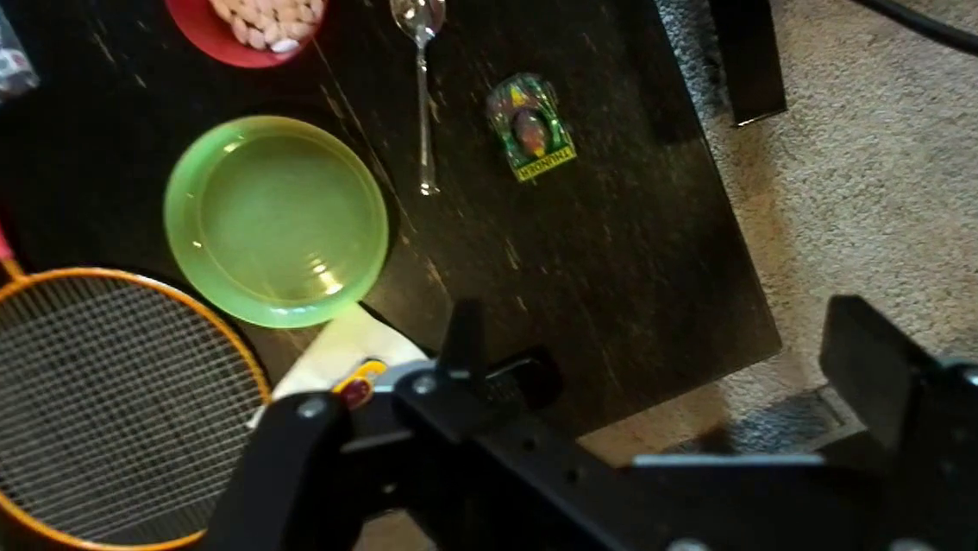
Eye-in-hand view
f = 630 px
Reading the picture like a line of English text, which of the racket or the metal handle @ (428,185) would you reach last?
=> the metal handle
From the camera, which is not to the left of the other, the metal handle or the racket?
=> the metal handle
